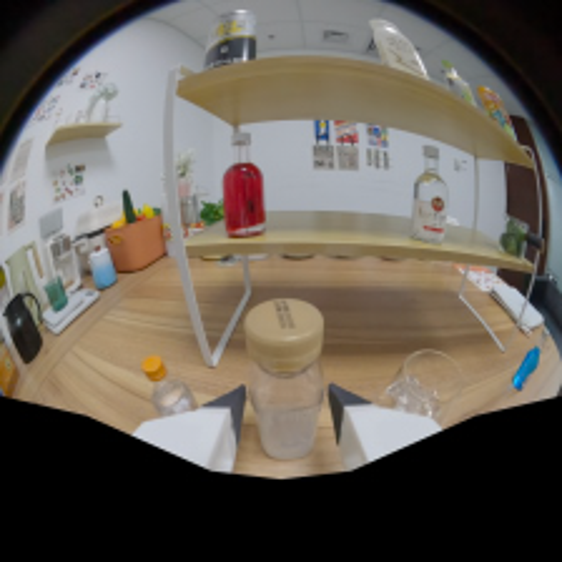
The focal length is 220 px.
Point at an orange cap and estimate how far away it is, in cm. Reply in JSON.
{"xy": [154, 365], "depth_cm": 13.3}
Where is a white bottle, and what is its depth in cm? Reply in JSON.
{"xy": [430, 209], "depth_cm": 15.9}
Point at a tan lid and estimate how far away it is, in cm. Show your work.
Location: (282, 334)
Endpoints: (247, 334), (322, 334)
Size in pixels = 322 - 247 = 75 px
Real size ≈ 3.2 cm
Distance = focal length × real size / size in pixels = 220 × 3.2 / 75 = 9.4 cm
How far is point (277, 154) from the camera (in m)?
1.722
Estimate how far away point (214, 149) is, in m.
1.741
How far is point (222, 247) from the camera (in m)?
0.183
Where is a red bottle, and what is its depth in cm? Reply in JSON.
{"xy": [242, 181], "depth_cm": 17.2}
